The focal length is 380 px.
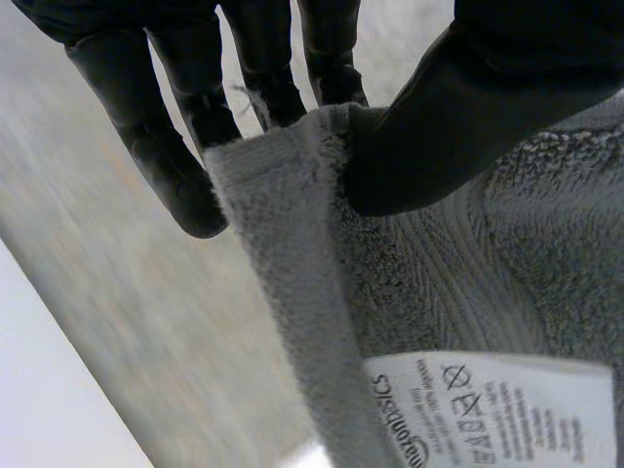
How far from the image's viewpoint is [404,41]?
735 millimetres

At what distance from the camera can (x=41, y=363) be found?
0.59 m

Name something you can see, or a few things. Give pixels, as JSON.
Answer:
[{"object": "white label", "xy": [498, 409]}]

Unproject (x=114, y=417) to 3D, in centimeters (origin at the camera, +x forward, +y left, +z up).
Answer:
(61.4, 32.1, -29.3)

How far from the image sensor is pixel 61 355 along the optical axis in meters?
0.61

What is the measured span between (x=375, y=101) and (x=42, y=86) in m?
0.58

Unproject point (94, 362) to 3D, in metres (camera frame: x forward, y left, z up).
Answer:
(0.630, 0.363, -0.208)

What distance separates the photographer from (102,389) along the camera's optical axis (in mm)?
630

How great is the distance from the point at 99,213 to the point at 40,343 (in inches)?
8.85

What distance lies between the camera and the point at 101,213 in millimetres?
641

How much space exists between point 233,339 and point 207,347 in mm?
46

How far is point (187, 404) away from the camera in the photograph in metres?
0.65

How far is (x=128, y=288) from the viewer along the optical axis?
25.33 inches

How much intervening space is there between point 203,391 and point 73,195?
0.40 metres

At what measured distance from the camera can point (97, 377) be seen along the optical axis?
630 millimetres
